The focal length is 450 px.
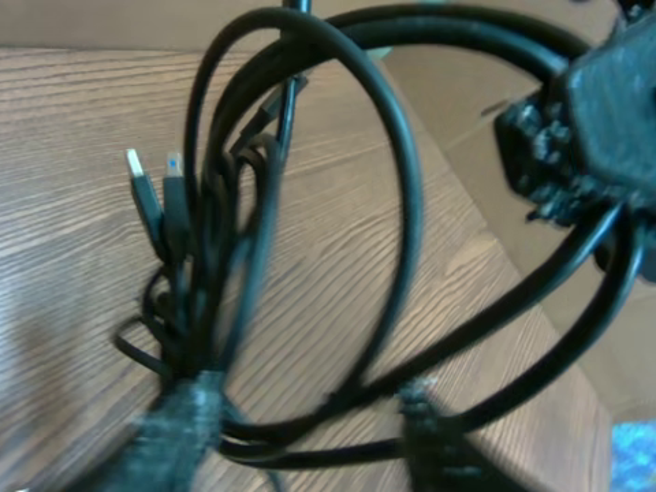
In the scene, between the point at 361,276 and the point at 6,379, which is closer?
the point at 6,379

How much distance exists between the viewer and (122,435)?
0.07m

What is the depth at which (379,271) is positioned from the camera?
53.3 cm

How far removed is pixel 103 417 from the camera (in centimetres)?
26.3

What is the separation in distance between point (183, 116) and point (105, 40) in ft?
0.30

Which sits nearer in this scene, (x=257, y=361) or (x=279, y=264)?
(x=257, y=361)

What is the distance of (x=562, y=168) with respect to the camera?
7.0 cm

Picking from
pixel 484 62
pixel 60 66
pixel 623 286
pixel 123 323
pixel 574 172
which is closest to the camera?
pixel 574 172

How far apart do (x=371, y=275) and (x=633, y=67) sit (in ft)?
1.47

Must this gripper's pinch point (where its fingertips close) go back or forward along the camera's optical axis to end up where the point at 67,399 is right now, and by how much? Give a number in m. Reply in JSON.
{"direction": "forward", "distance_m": 0.159}

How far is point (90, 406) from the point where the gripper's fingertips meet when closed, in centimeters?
22.6

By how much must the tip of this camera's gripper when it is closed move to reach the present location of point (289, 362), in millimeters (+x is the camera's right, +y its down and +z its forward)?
(-28, 66, 285)

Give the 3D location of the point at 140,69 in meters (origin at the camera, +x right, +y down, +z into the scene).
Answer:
(-0.177, -0.167, 0.408)

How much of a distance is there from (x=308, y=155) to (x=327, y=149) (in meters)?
0.04

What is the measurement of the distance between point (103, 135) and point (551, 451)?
2.222 feet

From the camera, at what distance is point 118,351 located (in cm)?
28.6

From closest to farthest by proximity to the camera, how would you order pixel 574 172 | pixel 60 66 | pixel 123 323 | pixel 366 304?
pixel 574 172
pixel 123 323
pixel 60 66
pixel 366 304

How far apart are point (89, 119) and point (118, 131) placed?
2.3 centimetres

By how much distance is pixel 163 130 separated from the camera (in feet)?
1.30

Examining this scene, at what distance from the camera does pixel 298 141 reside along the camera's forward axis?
53.6 cm

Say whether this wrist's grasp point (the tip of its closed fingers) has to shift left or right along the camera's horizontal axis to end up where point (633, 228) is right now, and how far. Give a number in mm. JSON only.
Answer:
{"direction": "right", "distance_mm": 62}

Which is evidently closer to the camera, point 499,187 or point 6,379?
point 6,379

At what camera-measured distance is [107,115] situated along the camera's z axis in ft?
1.19

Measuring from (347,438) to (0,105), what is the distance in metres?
0.38

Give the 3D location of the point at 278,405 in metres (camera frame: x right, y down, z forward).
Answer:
(-0.040, 0.128, 0.354)

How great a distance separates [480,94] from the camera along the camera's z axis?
0.78 metres

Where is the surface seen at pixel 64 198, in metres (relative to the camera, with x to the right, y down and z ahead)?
(-0.187, -0.033, 0.306)
